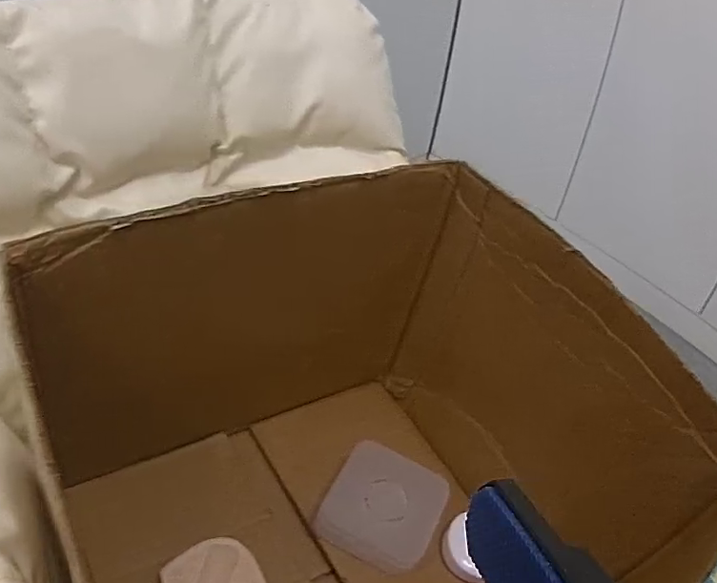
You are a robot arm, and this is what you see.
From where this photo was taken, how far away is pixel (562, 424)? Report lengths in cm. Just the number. 36.9
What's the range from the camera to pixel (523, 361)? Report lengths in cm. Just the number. 39.0
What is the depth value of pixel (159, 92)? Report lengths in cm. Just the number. 43.7
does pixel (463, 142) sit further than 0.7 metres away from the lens yes
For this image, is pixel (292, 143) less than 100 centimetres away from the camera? yes
